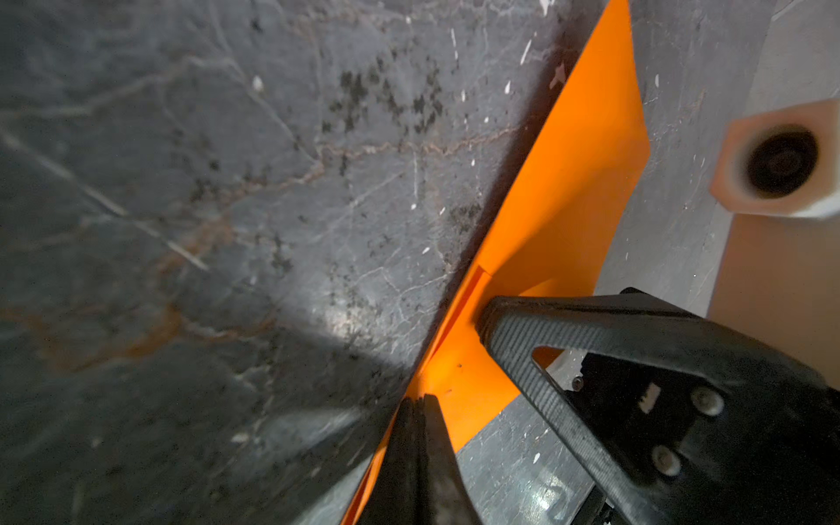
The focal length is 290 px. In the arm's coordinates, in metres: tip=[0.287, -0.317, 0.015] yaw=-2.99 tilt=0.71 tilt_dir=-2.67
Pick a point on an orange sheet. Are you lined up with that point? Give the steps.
Orange sheet: pixel (584, 173)
Where the gripper would land if it went straight down: (408, 410)
Error right in the picture: about 0.087 m
Error up in the picture: about 0.071 m
Picture right, in the arm's axes = (cos(yaw), sin(yaw)) = (cos(-2.99), sin(-2.99)) = (-0.989, -0.151)
Picture up, in the arm's axes = (-sin(yaw), cos(yaw)) = (0.151, -0.989)
Move = error right * picture right + error up * picture up = 0.087 * (-0.989, -0.151) + 0.071 * (0.151, -0.989) = (-0.075, -0.083) m
Target = tip + move = (0.287, -0.317) + (-0.075, -0.083) = (0.212, -0.400) m
Distance to move = sqrt((-0.075)^2 + (-0.083)^2) = 0.112 m
Lined up (within 0.02 m)? 0.112 >= 0.02, so no
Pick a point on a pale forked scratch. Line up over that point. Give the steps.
Pale forked scratch: pixel (182, 252)
Where the gripper would land if it went straight down: (408, 410)
Error right in the picture: about -0.049 m
Error up in the picture: about 0.060 m
Picture right, in the arm's axes = (cos(yaw), sin(yaw)) = (cos(-2.99), sin(-2.99)) = (-0.989, -0.151)
Picture up, in the arm's axes = (-sin(yaw), cos(yaw)) = (0.151, -0.989)
Move = error right * picture right + error up * picture up = -0.049 * (-0.989, -0.151) + 0.060 * (0.151, -0.989) = (0.058, -0.052) m
Target = tip + move = (0.287, -0.317) + (0.058, -0.052) = (0.345, -0.369) m
Distance to move = sqrt(0.058^2 + (-0.052)^2) = 0.078 m
Already lined up (within 0.02 m)? 0.078 >= 0.02, so no
